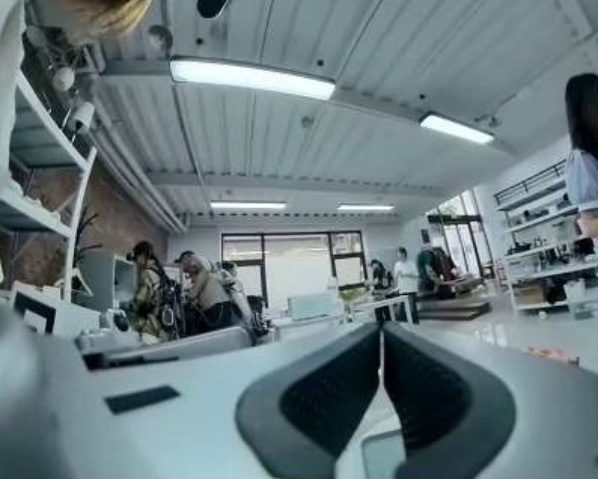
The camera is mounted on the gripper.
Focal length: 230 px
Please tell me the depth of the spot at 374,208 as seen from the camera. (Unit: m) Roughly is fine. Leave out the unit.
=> 4.2
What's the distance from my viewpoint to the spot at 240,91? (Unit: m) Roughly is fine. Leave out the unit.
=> 2.1
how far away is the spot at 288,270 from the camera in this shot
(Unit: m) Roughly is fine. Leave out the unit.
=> 5.0
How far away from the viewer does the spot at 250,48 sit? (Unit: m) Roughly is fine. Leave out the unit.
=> 1.6
